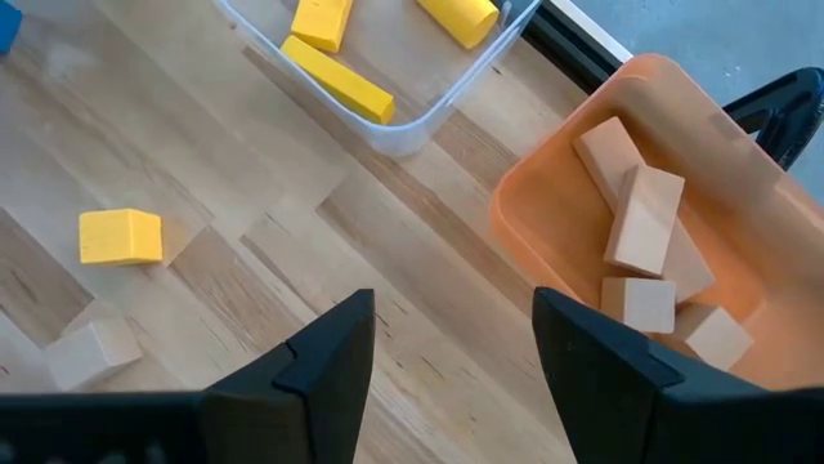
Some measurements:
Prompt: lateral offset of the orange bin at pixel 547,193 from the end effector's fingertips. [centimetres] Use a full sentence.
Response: Lining my fingers up with the orange bin at pixel 547,193 takes a sideways move of 7.4cm right.

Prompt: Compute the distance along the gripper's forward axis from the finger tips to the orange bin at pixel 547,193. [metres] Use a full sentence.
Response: The forward offset of the orange bin at pixel 547,193 from the gripper's fingertips along the tool axis is 0.175m.

